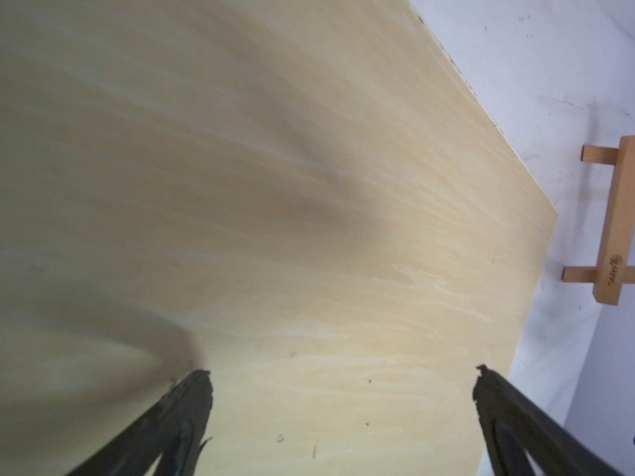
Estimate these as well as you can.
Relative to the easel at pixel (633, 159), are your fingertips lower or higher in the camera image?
lower

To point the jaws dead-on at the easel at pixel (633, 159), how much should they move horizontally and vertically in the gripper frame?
32.1 cm right, 2.3 cm up

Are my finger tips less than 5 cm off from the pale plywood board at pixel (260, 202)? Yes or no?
no

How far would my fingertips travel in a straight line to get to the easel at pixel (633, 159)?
40.2 cm

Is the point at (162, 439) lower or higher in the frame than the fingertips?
lower

